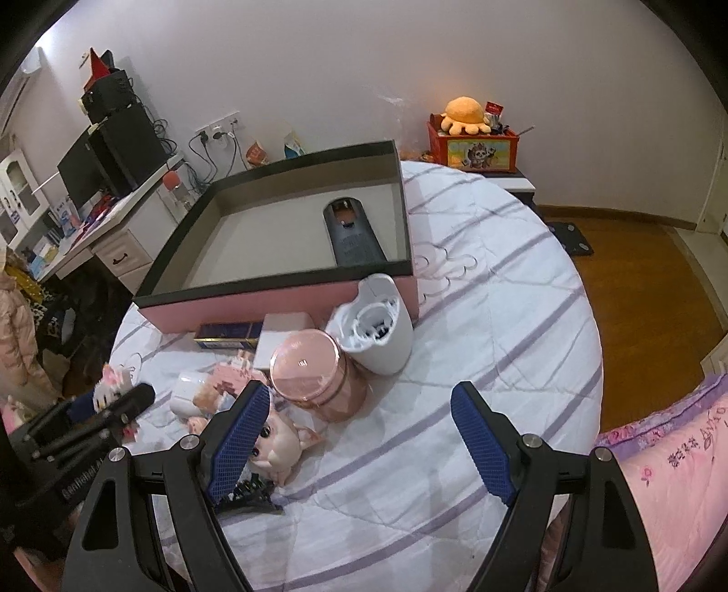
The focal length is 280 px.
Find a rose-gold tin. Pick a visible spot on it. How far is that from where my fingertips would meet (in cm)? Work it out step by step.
Where the fingertips would meet: at (361, 390), depth ≈ 12.9 cm
Rose-gold tin: at (312, 373), depth ≈ 15.0 cm
Forward = object depth - fingertip depth = 15.0 - 12.9 = 2.1 cm
Right of the fingertips ≈ -2.7 cm
Down from the fingertips ≈ -0.3 cm
Straight-line distance = sqrt(forward^2 + right^2 + down^2) = sqrt(2.1^2 + (-2.7)^2 + (-0.3)^2) = 3.4 cm
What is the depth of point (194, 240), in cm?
32.7
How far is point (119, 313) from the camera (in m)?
1.47
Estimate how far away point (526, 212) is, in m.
0.27
